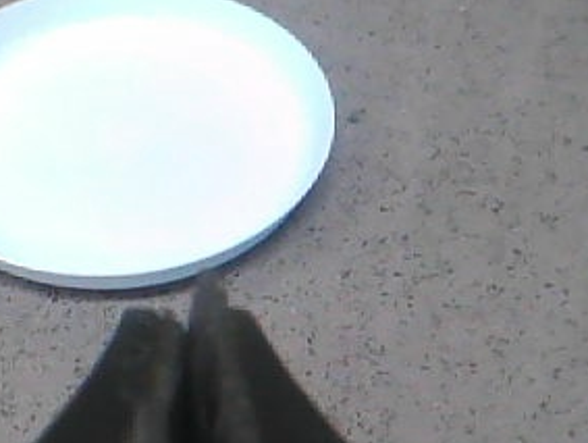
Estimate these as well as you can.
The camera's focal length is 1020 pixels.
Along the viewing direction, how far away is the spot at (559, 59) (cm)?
~49.1 cm.
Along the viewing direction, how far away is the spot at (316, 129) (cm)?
~42.7 cm.
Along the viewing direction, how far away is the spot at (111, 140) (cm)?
~43.8 cm.
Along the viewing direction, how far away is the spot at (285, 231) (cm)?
~40.9 cm.
